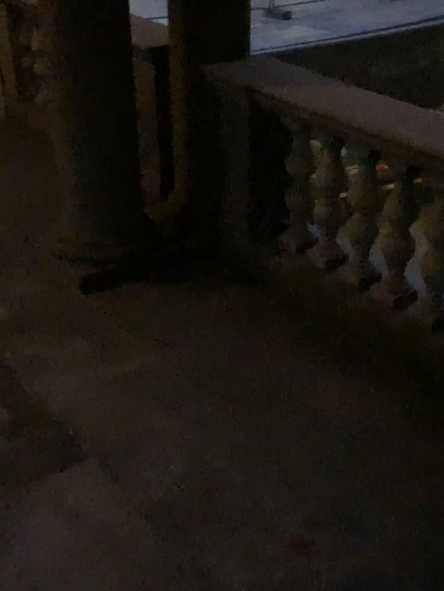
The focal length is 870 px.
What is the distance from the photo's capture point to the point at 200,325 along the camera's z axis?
3981mm

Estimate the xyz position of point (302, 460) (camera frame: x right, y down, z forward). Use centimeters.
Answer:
(29, 60, 313)

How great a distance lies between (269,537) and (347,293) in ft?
4.62

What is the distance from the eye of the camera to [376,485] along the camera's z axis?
2997mm

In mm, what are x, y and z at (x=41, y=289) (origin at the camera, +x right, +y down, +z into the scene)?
(-890, -31, 4309)

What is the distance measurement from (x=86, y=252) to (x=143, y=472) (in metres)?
1.59

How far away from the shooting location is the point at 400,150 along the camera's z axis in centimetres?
331

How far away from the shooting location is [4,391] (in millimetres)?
3533

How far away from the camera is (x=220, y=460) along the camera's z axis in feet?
10.3

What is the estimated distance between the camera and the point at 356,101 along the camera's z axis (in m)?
3.62

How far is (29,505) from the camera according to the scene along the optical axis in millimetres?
2943

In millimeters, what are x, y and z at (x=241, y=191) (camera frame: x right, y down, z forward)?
(98, -523, 4344)

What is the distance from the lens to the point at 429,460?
122 inches

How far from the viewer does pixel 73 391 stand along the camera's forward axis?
3.53m
